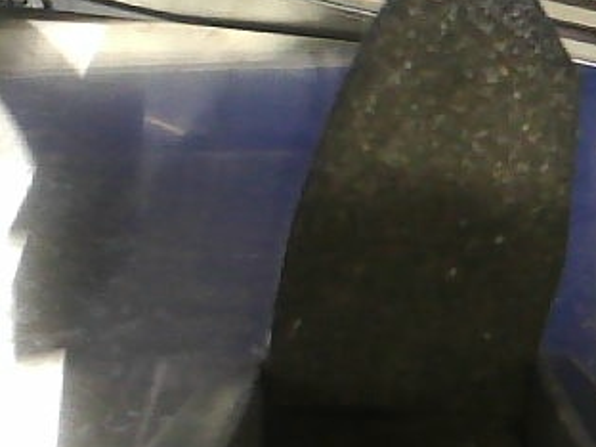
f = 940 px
> What's the camera's distance to pixel (478, 8)?
a) 0.166 metres
b) 0.115 metres
b) 0.115 metres
> Which has the larger distance to the camera, the steel table located at (73, 182) or pixel (516, 426)?
a) the steel table located at (73, 182)
b) pixel (516, 426)
a) the steel table located at (73, 182)
> what is distance of pixel (234, 255) to the camera
a) 0.286 metres
b) 0.164 metres
c) 0.498 metres
d) 0.094 metres
c) 0.498 metres
